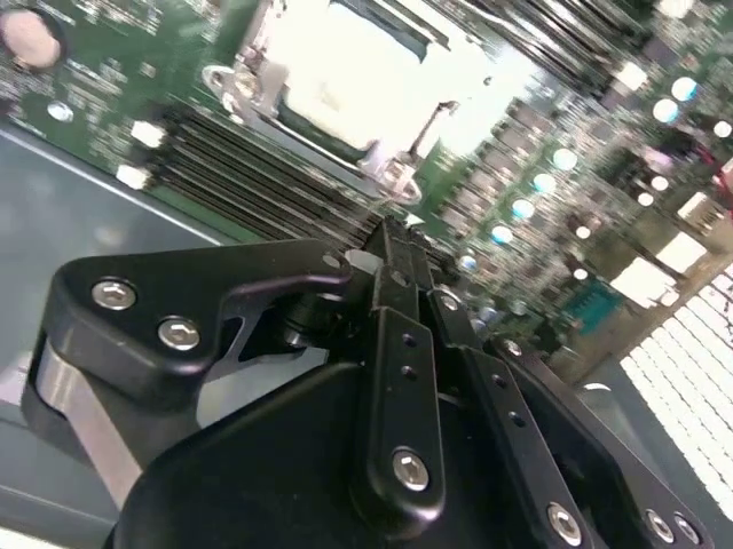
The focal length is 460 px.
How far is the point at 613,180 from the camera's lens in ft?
0.654

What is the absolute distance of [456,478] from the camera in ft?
0.239

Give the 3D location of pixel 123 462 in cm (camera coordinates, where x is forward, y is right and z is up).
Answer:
(6.2, -3.3, -2.6)

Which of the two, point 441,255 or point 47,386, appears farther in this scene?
point 441,255

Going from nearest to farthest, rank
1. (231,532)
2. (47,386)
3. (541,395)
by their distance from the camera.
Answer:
(231,532) → (47,386) → (541,395)

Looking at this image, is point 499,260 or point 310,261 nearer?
point 310,261

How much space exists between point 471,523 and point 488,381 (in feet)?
0.099

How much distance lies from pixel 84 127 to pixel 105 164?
0.017 m

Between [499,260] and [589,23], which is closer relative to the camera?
[589,23]

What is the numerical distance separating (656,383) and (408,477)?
0.551 feet

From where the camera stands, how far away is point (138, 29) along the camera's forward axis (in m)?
0.174

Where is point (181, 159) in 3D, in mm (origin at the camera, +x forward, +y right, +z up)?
(196, -79, 49)

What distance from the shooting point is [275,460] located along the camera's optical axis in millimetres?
62

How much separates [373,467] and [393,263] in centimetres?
7.5

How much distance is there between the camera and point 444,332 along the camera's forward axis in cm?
10.9

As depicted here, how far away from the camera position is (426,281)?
0.132m

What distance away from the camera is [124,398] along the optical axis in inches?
2.63

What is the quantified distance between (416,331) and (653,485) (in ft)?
0.177

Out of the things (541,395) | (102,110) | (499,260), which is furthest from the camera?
(499,260)

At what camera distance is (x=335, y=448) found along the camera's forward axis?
0.224 ft

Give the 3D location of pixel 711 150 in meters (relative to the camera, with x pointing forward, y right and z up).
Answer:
(0.186, 0.144, 0.051)

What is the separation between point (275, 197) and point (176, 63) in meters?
0.066

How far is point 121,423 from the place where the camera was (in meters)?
0.064
